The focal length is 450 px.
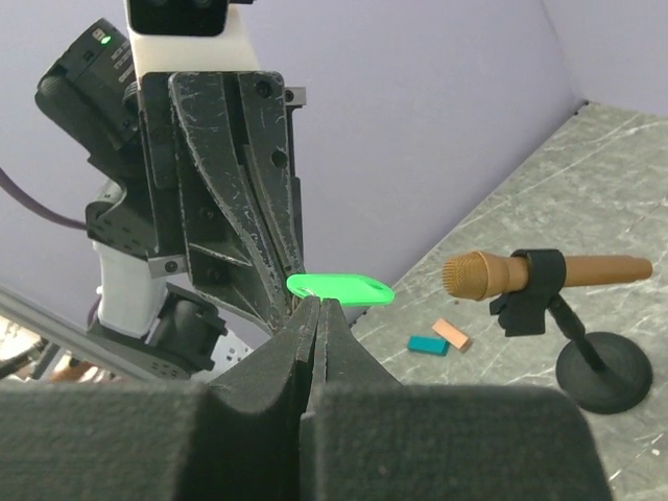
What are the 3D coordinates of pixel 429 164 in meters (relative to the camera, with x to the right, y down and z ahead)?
(0.190, -0.171, 0.898)

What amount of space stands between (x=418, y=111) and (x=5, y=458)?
0.876 metres

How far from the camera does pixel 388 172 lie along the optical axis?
2.874ft

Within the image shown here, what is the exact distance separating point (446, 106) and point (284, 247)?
2.514 ft

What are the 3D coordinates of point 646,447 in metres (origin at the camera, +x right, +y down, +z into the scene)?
(0.355, 0.223, 0.506)

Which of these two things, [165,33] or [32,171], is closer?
[165,33]

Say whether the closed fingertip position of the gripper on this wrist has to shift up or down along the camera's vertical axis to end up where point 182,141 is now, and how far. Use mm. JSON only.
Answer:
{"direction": "up", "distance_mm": 66}

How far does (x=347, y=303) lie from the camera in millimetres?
158

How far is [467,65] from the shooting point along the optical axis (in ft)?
2.743

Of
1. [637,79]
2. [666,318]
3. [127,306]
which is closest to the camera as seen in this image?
[127,306]

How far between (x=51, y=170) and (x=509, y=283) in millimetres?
658

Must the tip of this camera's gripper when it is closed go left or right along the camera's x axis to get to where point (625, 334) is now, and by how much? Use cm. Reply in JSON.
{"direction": "right", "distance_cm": 39.2}

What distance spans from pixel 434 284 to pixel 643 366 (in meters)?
0.382

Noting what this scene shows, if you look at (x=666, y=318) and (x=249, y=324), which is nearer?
(x=666, y=318)

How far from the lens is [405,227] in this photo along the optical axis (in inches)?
36.99

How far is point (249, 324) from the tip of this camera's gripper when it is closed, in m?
0.754

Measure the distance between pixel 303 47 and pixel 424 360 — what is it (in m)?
0.559

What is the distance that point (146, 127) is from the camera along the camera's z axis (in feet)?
0.666

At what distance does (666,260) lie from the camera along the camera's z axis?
61.9 centimetres

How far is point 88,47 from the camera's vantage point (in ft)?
0.800

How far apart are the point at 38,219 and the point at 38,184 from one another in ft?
0.186

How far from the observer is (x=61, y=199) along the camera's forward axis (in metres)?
0.697

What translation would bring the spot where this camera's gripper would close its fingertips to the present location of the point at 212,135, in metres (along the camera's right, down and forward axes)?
(-0.047, -0.067, 0.042)

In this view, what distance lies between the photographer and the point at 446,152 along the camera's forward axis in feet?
2.951

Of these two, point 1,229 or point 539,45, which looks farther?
point 539,45

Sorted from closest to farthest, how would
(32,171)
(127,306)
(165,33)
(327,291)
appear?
(327,291)
(165,33)
(127,306)
(32,171)

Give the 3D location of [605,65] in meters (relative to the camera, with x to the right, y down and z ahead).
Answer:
(0.496, -0.338, 0.812)
